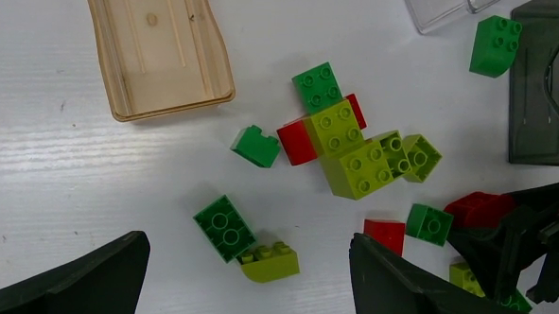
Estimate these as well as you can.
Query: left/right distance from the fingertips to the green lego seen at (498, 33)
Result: Right by 22.9 centimeters.
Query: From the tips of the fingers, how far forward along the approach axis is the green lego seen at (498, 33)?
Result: 25.7 centimeters.
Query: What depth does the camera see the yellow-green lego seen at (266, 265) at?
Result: 30.0 centimeters.
